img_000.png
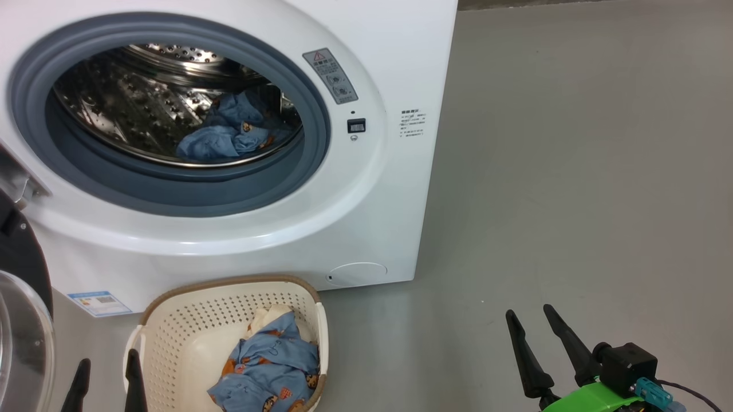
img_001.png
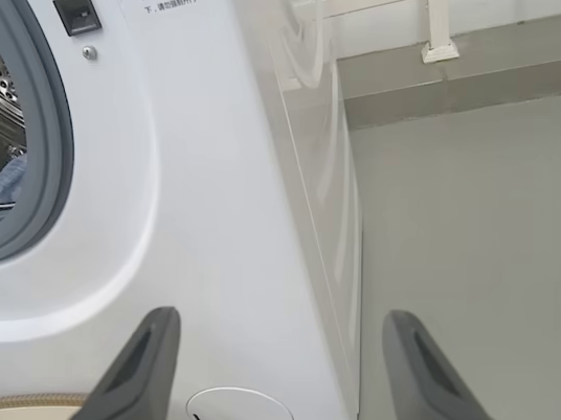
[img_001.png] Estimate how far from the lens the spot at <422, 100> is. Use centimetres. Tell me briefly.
That's 100.4 cm.
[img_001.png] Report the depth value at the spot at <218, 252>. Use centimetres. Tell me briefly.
Roughly 36.9 cm.
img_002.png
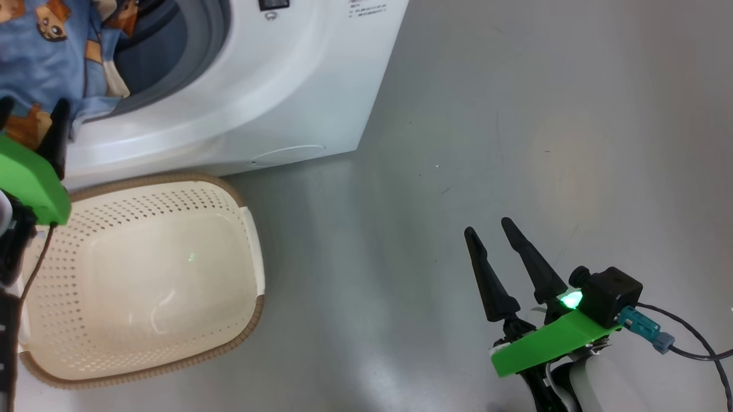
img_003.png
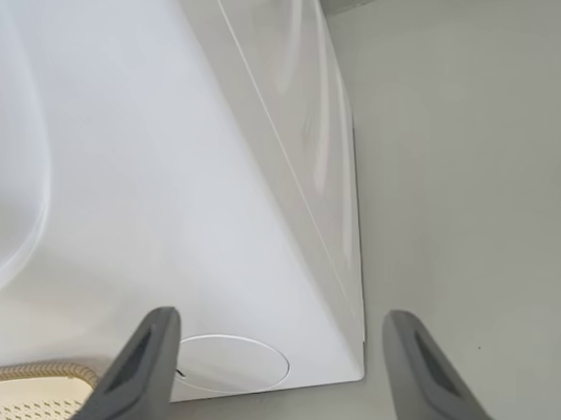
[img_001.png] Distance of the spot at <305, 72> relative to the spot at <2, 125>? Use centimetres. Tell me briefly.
It comes to 42.7 cm.
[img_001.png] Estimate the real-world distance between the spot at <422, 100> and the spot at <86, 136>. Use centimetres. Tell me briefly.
Best guess: 78.7 cm.
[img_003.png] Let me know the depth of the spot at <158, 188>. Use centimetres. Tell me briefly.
Maybe 28.3 cm.
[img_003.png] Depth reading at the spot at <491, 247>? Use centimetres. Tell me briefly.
Somewhere near 51.3 cm.
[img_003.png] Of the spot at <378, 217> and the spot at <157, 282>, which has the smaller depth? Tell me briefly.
I'd say the spot at <157, 282>.
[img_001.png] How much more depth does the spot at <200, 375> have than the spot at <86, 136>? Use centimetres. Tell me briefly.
11.7 cm.
